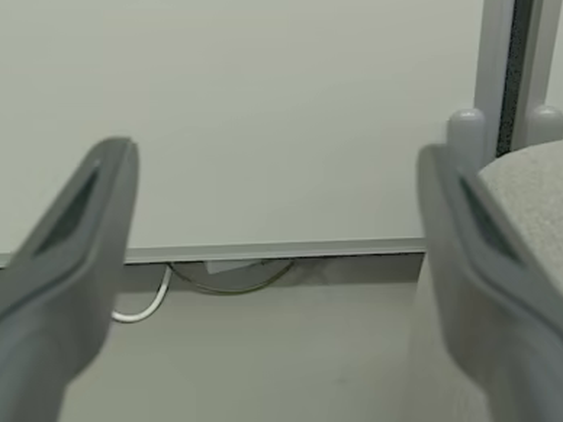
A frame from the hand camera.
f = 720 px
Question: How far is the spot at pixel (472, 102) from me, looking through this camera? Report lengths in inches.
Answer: Looks like 28 in.

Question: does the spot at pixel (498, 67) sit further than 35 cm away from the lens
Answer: yes

